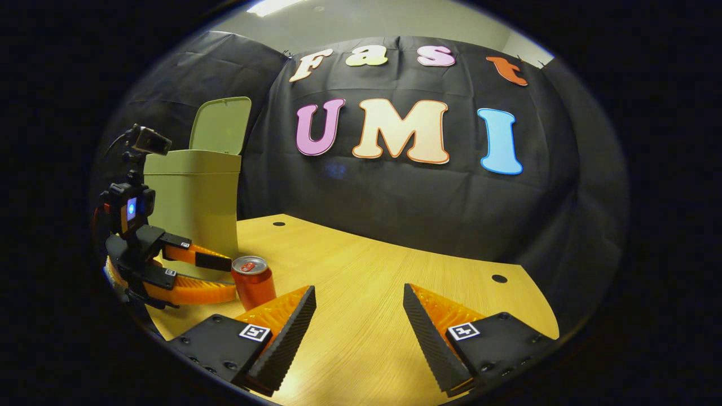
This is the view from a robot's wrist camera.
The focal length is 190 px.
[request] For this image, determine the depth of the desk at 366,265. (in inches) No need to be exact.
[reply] Somewhere near 18 inches.
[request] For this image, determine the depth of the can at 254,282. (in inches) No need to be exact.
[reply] Somewhere near 7 inches.
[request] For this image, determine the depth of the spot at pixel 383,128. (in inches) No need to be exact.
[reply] Somewhere near 23 inches.
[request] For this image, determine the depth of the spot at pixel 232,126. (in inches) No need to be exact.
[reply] Somewhere near 12 inches.
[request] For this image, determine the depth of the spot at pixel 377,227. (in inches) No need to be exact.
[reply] Somewhere near 26 inches.
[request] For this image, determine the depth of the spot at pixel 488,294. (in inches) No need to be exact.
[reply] Somewhere near 12 inches.
